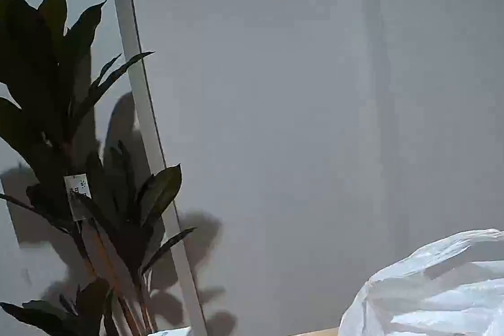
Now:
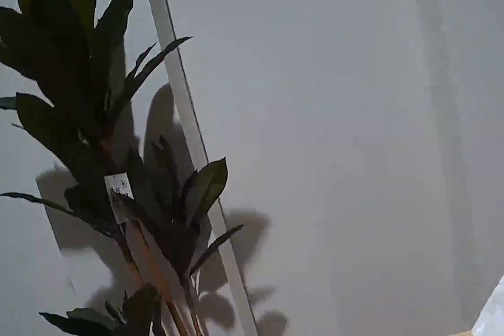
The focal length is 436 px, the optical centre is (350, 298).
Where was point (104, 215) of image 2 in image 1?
[63, 213]
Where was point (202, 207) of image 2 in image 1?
[156, 209]
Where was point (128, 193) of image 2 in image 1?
[86, 193]
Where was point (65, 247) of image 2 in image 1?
[24, 241]
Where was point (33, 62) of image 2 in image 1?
[5, 67]
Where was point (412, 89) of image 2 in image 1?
[360, 110]
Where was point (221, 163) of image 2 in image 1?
[176, 169]
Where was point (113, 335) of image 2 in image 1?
[65, 326]
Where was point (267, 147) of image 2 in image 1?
[222, 156]
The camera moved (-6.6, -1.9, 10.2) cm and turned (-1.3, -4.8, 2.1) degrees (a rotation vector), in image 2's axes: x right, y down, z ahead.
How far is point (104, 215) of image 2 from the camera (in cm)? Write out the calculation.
In image 1: (63, 213)
Lens distortion: too large to triangulate
Depth: about 109.4 cm
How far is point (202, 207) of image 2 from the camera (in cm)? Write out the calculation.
In image 1: (156, 209)
Lens distortion: small
Corrected for the turn = (156, 209) rotated by (1.3, 4.8, -2.1) degrees = (194, 208)
Disparity in x = 194 - 202 = -8 px, too small to triangulate
Depth: about 124.4 cm
